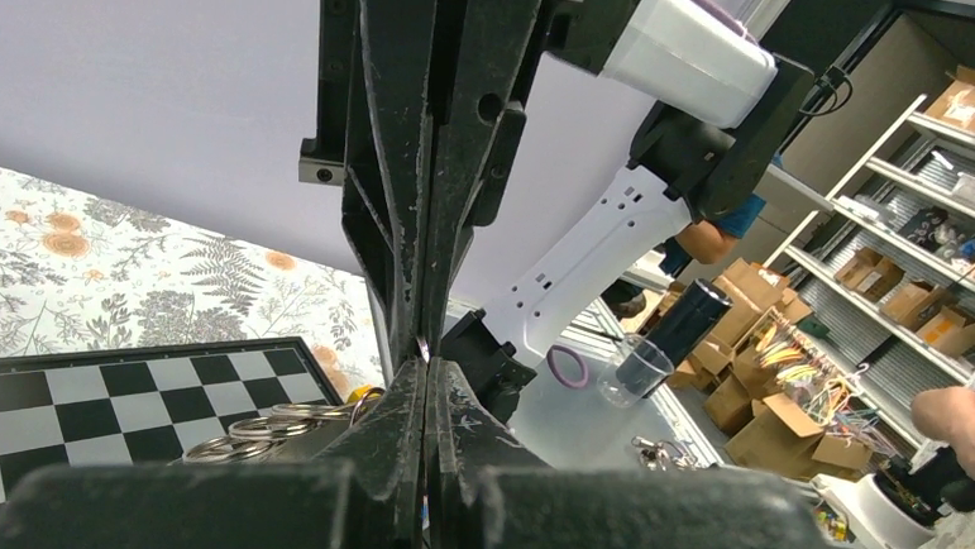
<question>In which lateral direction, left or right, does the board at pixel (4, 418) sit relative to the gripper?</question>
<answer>left</answer>
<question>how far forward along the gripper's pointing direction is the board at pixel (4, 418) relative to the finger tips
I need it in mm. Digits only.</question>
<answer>92</answer>
